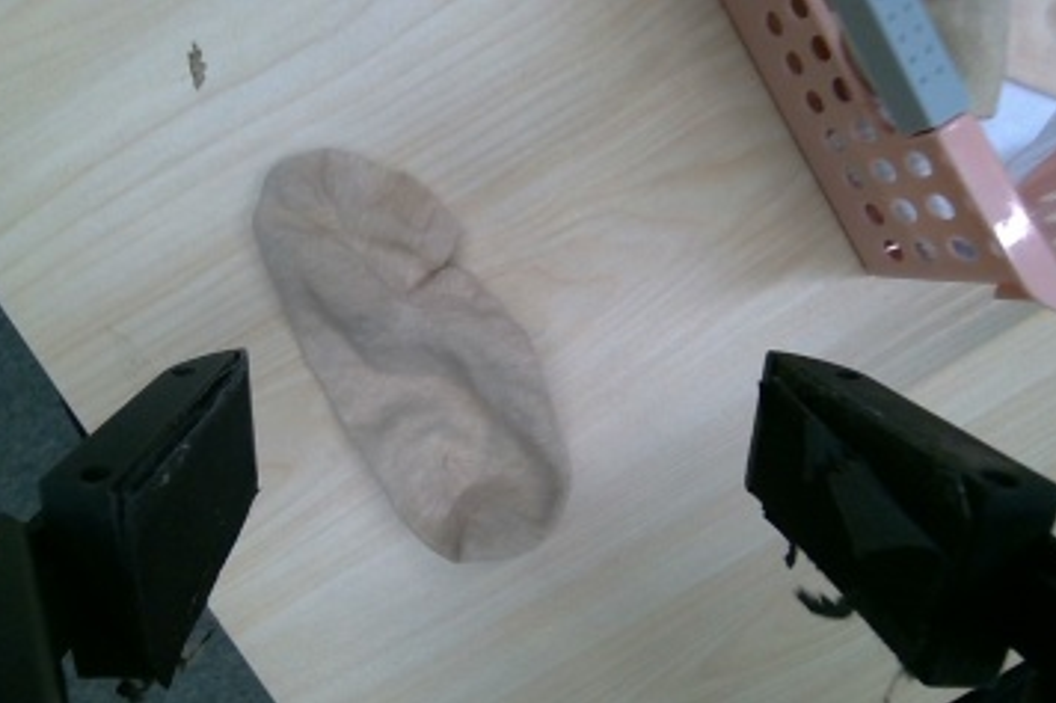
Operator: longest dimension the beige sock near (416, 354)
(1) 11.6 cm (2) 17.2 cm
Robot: 2
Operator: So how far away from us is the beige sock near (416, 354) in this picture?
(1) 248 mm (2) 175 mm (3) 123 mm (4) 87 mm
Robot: 1
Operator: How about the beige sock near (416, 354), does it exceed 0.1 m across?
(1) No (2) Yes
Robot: 1
